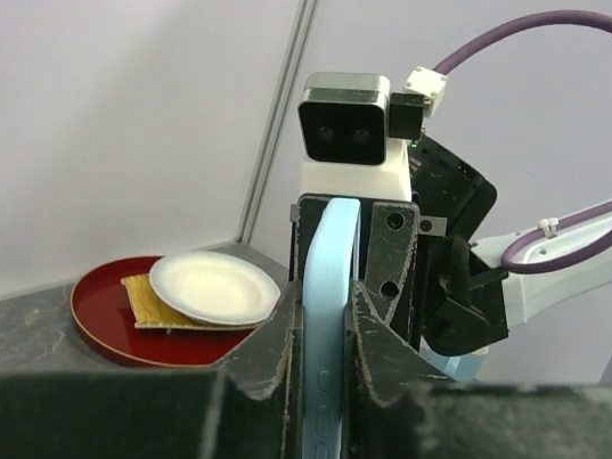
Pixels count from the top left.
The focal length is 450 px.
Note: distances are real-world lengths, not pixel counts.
Euclidean distance point (286, 380) to point (492, 139): 79.0 cm
point (218, 216)/point (286, 380) farther from lens: point (218, 216)
estimated 3D distance, point (113, 206) to point (574, 186): 77.0 cm
distance from camera to point (113, 206): 76.7 cm
d_depth(point (165, 182), point (574, 186)): 13.0 cm
distance from camera to point (492, 139): 76.9 cm
point (141, 189) observed depth: 79.9 cm
